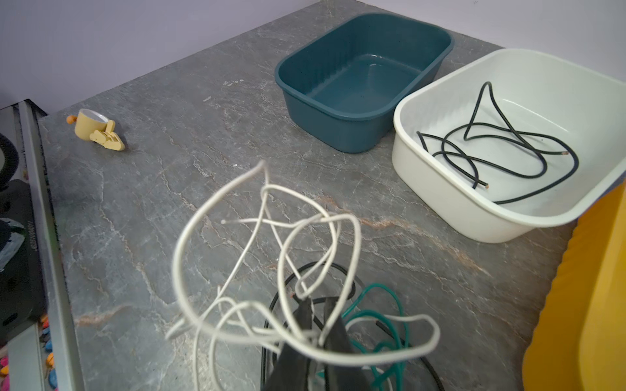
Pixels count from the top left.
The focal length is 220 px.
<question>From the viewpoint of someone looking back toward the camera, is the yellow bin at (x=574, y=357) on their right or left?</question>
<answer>left</answer>
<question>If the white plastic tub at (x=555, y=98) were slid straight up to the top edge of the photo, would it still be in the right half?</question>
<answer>yes</answer>
